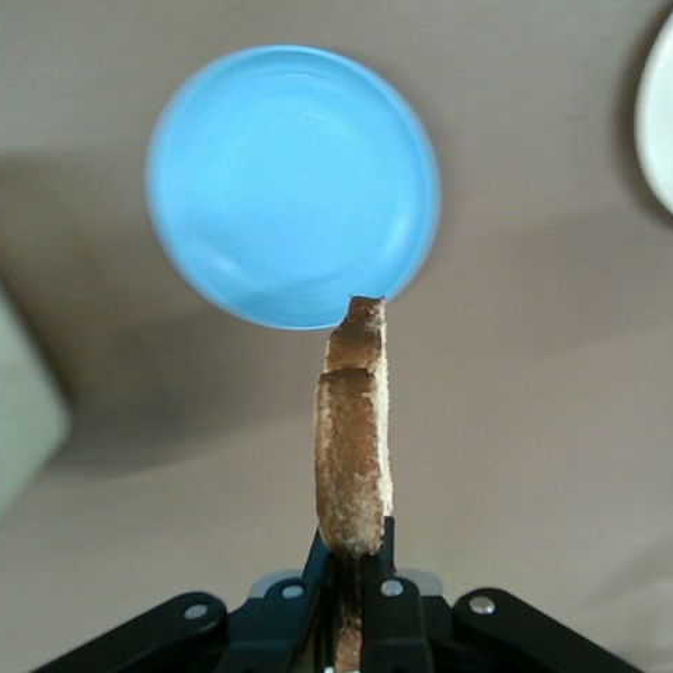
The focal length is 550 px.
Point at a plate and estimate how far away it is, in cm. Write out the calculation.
Location: (295, 178)
Edge pixels: (163, 243), (422, 126)
Apparent size = √((422 - 163)² + (243 - 126)²) = 284 px
Physical size ≈ 20.4 cm
Depth = focal length × physical size / apparent size = 550 × 20.4 / 284 = 39.5 cm
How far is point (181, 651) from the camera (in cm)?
10.1
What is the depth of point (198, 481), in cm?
51.0
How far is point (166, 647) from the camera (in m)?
0.098
